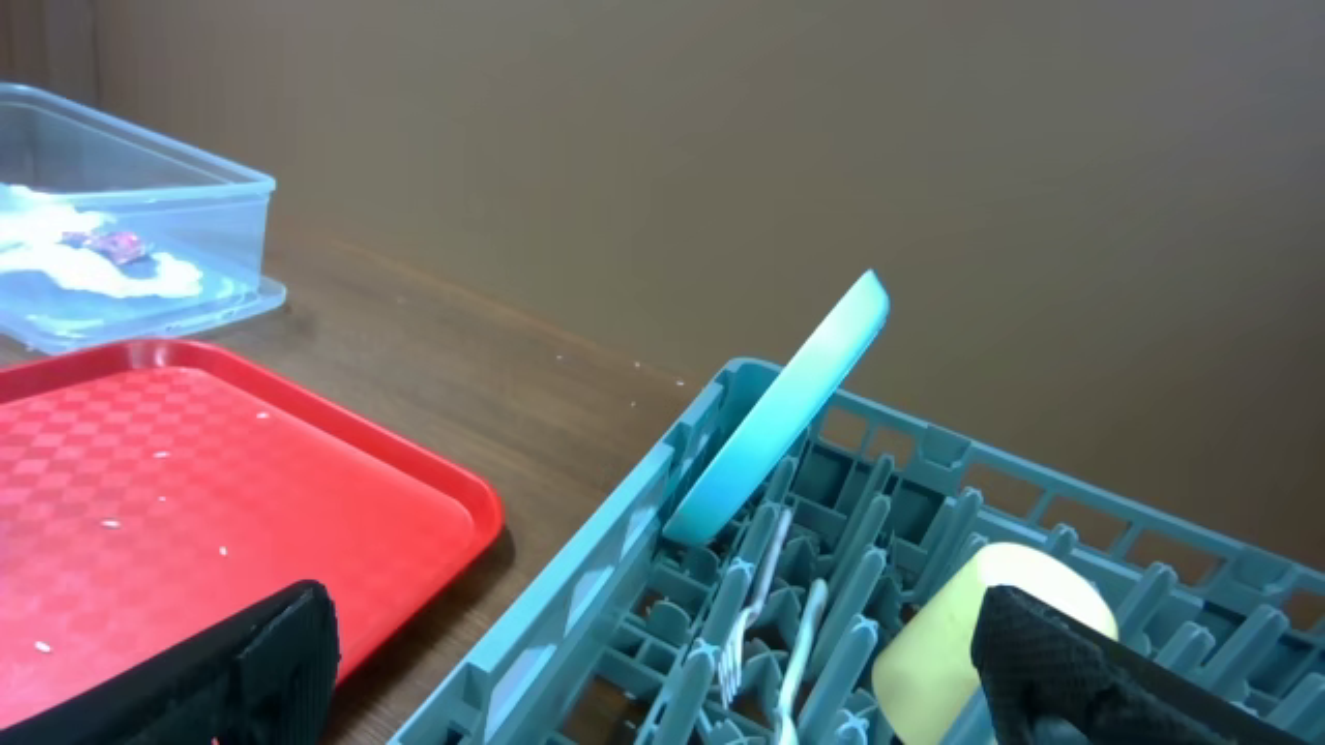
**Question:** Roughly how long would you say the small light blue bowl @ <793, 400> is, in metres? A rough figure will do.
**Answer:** Approximately 0.16 m.

